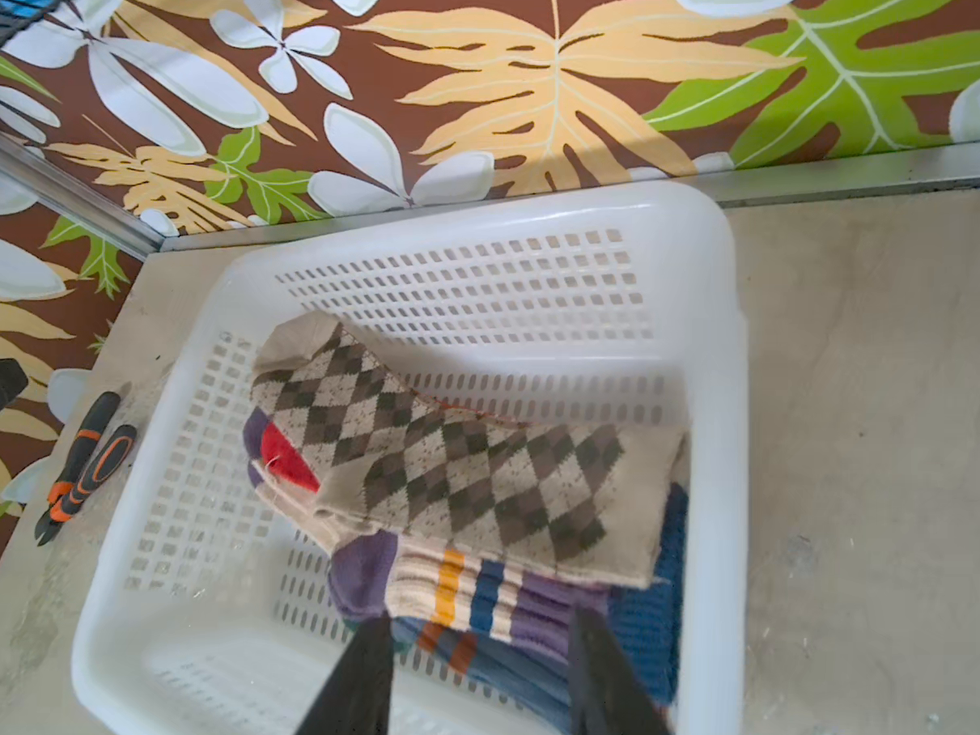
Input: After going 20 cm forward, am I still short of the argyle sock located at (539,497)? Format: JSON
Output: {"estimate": false}
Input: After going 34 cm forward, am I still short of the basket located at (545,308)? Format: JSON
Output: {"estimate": false}
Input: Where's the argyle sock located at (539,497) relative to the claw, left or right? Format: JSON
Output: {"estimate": "right"}
